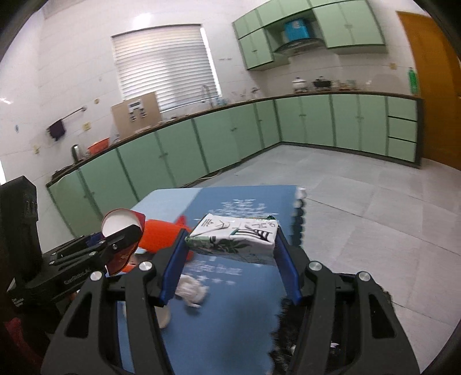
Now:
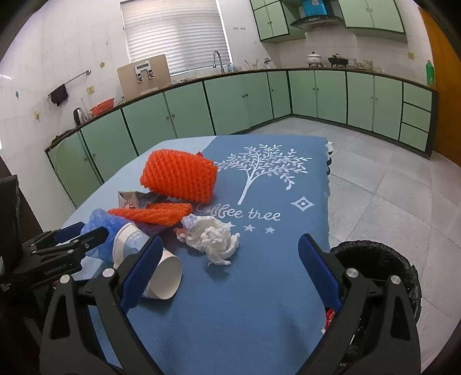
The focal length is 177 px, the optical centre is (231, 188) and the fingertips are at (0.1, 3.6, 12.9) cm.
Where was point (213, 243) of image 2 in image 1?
[185, 294]
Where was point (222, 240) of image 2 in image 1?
[193, 292]
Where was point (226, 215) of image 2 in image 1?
[202, 269]
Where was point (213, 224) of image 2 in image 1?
[187, 281]
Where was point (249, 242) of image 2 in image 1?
[217, 291]
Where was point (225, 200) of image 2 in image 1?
[202, 257]
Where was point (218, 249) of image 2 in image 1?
[189, 298]
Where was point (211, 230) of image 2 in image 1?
[185, 285]
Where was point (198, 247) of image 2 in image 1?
[179, 295]
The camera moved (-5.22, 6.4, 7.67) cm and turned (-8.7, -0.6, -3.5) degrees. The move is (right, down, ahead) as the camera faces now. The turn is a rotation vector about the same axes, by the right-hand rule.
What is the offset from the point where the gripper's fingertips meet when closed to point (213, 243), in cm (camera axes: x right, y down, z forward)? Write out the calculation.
Match in image 1: (185, 294)
Lens distortion: too large to triangulate
Depth ≈ 16.8 cm
Right of the camera ≈ -1.8 cm
Down from the camera ≈ 5.4 cm
From the fingertips = (right, down, depth) - fingertips = (-1.8, 5.4, 16.8) - (0.1, 3.6, 12.9) = (-1.9, 1.8, 3.9) cm
Between the fingers? no
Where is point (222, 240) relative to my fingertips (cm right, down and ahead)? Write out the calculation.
Match in image 1: (193, 292)
Lens distortion: too large to triangulate
Depth ≈ 17.0 cm
Right of the camera = (x - centre x) · depth / focal length = (222 - 231) · 17.0 / 177 = -0.9 cm
Down from the camera = (y - centre y) · depth / focal length = (240 - 188) · 17.0 / 177 = 5.0 cm
From the fingertips = (right, down, depth) - fingertips = (-0.9, 5.0, 17.0) - (0.1, 3.6, 12.9) = (-1.0, 1.4, 4.1) cm
Between the fingers? no
